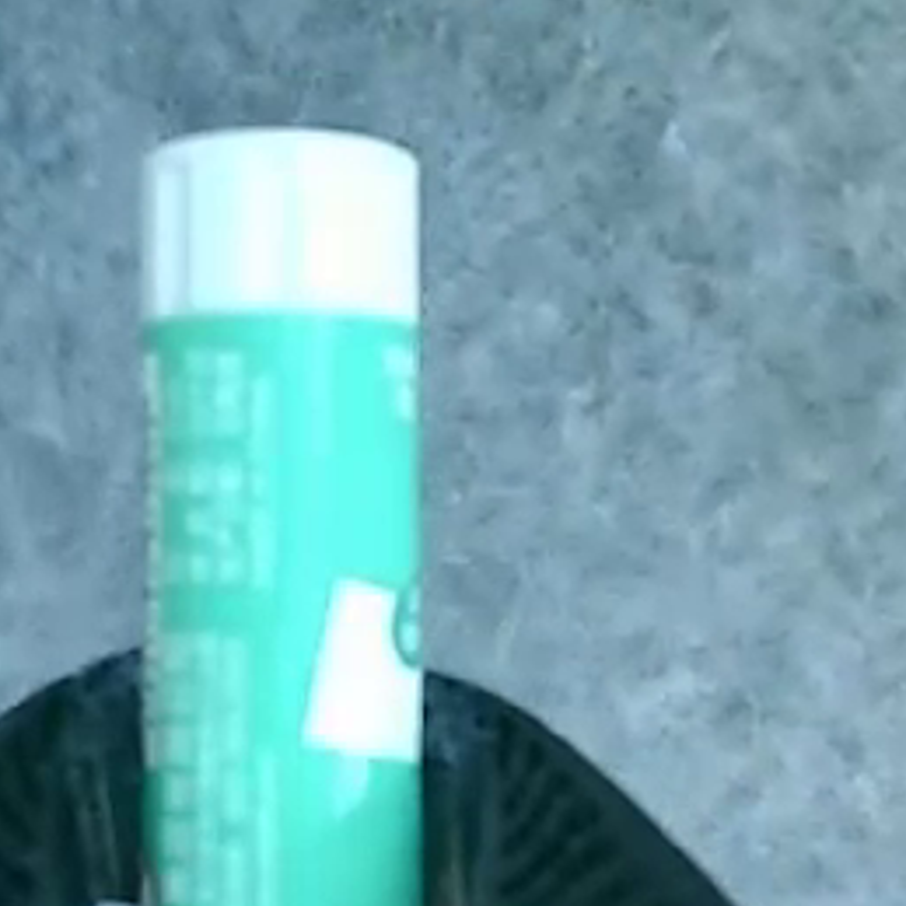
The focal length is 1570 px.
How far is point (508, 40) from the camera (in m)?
0.200
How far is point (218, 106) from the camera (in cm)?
20.2
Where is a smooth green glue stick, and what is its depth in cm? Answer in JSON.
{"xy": [281, 232], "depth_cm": 10.7}
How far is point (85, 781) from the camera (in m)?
0.112
